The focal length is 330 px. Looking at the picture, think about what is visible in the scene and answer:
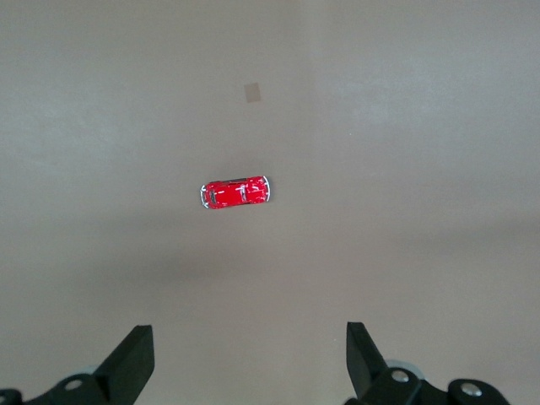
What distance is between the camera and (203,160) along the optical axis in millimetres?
560

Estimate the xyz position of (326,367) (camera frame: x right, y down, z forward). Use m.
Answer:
(0.105, 0.311, 0.626)

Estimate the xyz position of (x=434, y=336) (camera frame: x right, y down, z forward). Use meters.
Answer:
(0.306, 0.246, 0.612)

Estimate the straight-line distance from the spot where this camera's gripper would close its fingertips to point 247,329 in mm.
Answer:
482

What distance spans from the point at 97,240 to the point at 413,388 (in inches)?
23.80

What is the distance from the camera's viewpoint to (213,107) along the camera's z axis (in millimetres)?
544

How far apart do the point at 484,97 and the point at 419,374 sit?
51.4cm

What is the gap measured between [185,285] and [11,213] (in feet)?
1.09

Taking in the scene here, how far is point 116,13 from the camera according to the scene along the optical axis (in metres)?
0.52

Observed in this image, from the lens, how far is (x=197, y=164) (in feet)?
1.84

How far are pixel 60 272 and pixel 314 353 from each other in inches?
19.54

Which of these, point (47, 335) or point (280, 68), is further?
point (47, 335)

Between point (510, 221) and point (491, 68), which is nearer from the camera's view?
point (491, 68)

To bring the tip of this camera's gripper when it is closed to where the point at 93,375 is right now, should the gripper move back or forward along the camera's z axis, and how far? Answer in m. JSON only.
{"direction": "back", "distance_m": 0.050}

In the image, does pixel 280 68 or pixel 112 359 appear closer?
pixel 112 359

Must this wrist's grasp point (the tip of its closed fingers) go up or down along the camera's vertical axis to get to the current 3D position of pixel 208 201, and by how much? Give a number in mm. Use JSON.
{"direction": "up", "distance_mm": 71}

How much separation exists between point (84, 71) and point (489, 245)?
759 millimetres

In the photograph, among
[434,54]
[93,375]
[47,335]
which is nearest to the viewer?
[93,375]

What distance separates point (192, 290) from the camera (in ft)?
1.97

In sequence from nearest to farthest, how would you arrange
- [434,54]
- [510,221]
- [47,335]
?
[434,54]
[510,221]
[47,335]

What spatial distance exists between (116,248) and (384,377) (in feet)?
1.90

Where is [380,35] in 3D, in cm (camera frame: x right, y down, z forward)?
(17.3, -27.5, 52.1)

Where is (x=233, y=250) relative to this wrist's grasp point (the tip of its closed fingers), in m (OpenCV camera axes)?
(-0.060, 0.017, 0.423)

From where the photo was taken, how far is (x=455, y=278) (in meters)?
0.59

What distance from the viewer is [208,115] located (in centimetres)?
54.6

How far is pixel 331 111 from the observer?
543 mm

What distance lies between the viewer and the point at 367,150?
55.3 centimetres
